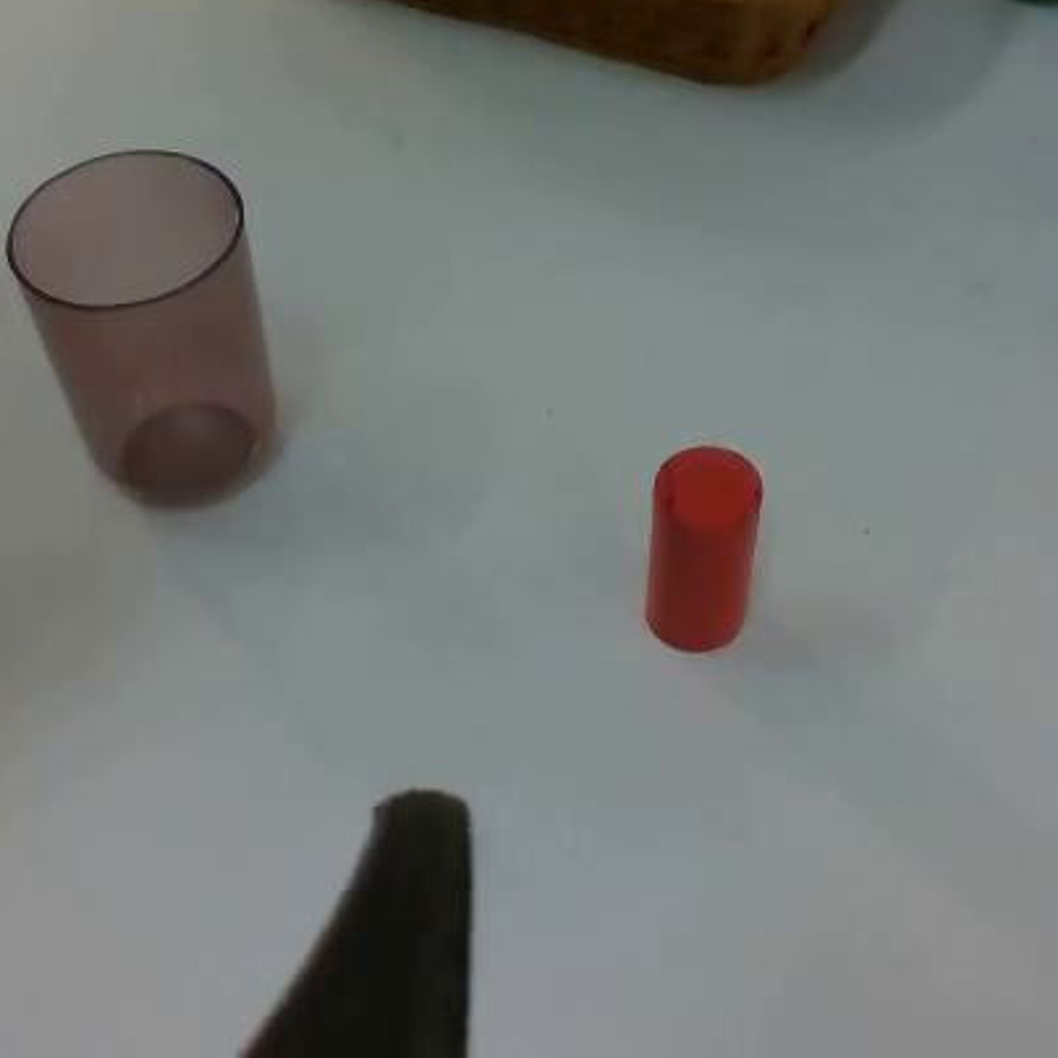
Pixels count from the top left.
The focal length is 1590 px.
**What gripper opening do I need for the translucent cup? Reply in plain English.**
The translucent cup is approximately 0.063 meters in width.

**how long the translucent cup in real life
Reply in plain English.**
Measured along its longest side, the translucent cup is about 0.110 meters.

